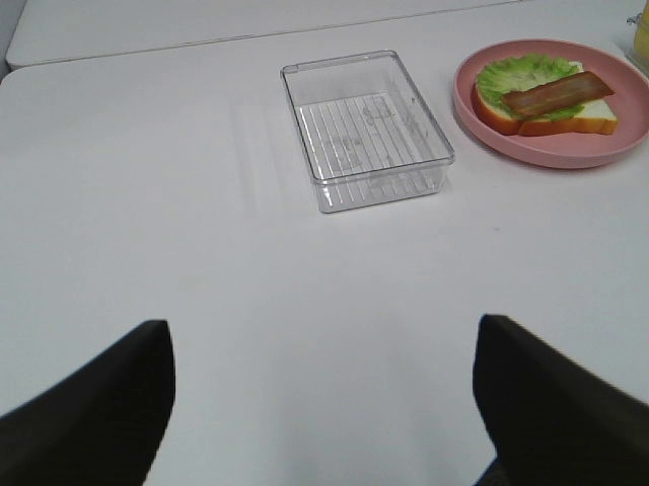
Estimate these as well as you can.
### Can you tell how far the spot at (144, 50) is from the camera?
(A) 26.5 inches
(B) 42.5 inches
(A) 26.5 inches

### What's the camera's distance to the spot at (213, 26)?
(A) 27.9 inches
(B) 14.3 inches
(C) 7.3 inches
(A) 27.9 inches

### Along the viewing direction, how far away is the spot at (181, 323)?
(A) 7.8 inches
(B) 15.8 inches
(B) 15.8 inches

